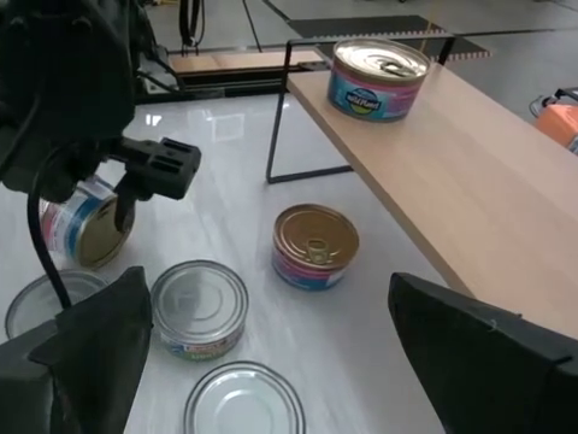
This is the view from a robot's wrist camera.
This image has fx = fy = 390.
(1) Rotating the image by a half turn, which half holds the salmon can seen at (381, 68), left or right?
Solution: left
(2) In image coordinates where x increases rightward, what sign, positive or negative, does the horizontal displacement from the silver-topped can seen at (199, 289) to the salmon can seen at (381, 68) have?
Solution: positive
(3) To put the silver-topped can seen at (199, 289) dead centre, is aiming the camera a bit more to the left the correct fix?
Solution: yes
